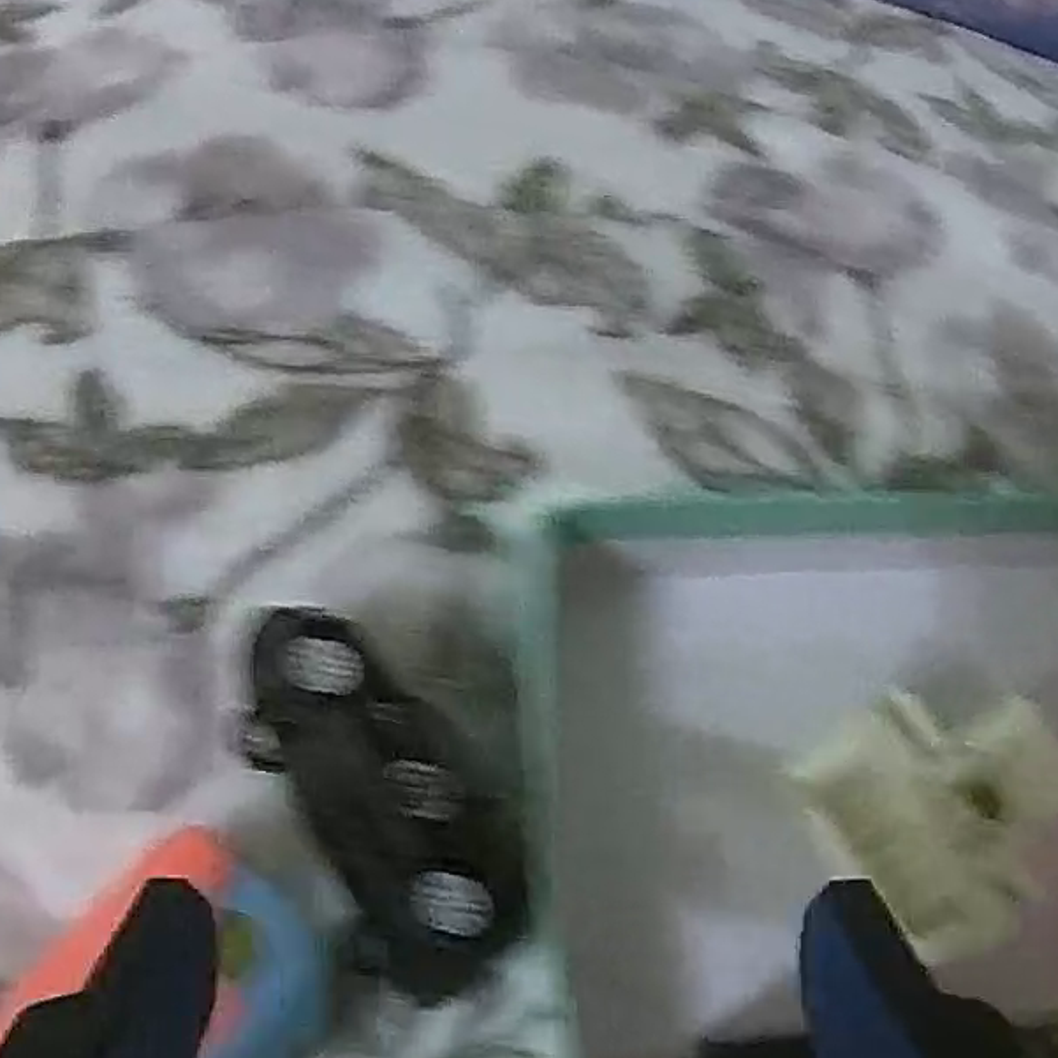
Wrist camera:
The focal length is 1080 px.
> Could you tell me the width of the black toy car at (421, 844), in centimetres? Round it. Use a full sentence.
A grasp on the black toy car at (421, 844) requires a jaw opening of about 3 cm.
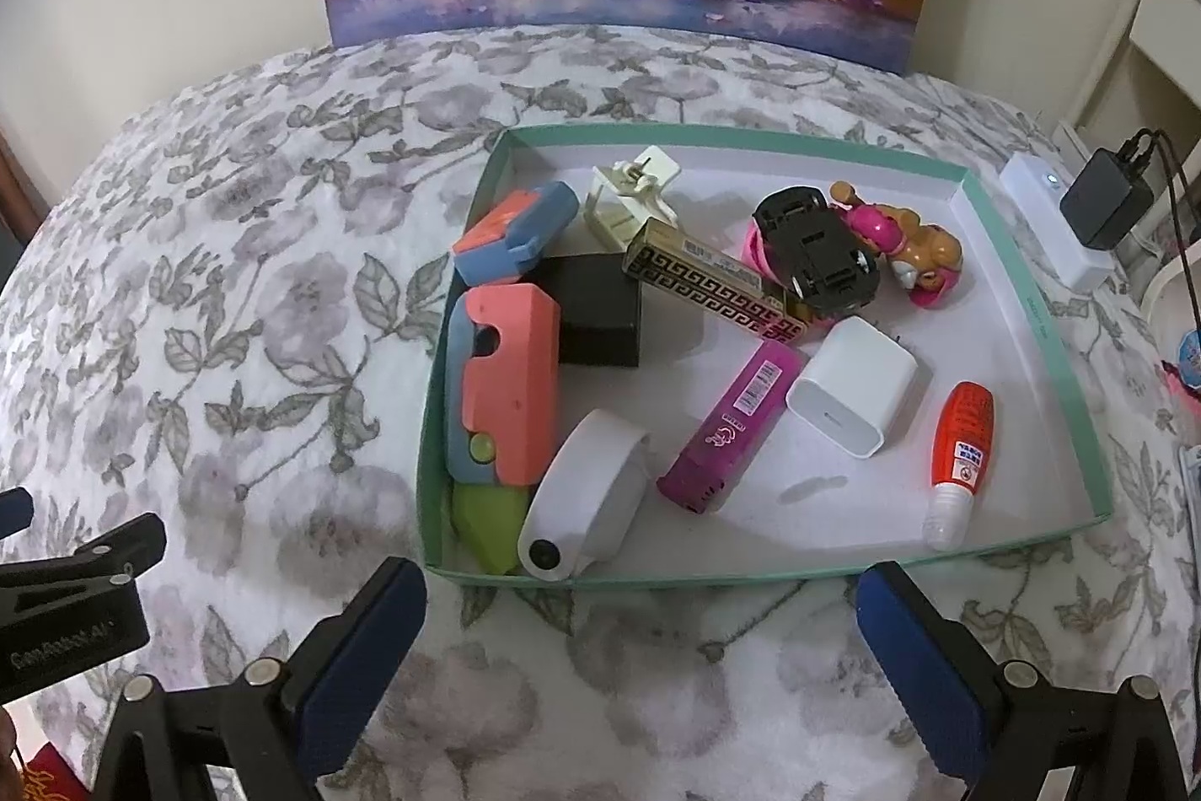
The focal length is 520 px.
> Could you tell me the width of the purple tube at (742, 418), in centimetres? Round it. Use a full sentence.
A grasp on the purple tube at (742, 418) requires a jaw opening of about 2 cm.
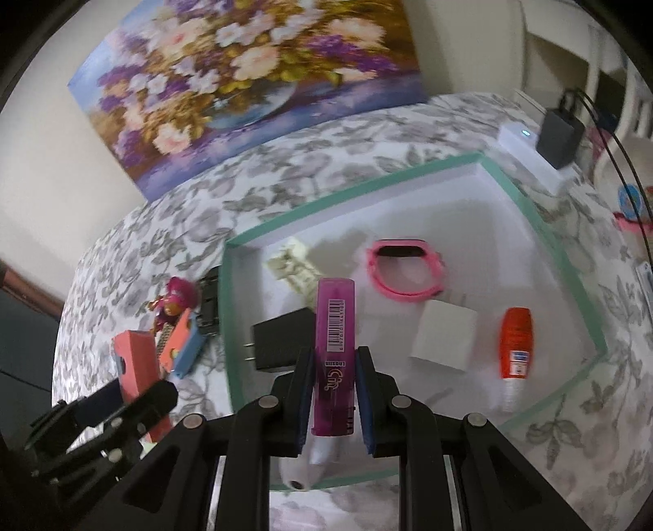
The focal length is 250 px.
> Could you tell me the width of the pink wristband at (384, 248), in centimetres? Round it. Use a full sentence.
A grasp on the pink wristband at (384, 248) requires a jaw opening of about 6 cm.
